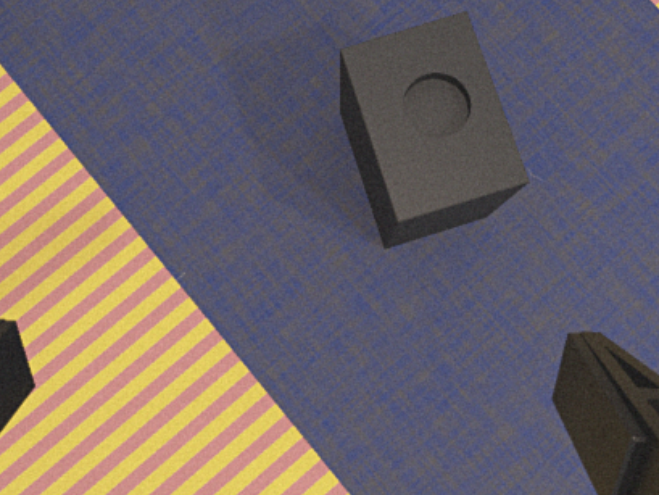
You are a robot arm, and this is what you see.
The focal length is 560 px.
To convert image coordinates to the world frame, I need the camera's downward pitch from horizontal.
about 81 degrees
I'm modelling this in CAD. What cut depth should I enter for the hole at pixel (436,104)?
about 6 mm
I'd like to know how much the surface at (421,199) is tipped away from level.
about 0 degrees
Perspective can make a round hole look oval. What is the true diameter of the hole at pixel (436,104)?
about 27 mm
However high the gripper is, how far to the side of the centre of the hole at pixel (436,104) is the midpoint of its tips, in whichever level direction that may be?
about 106 mm
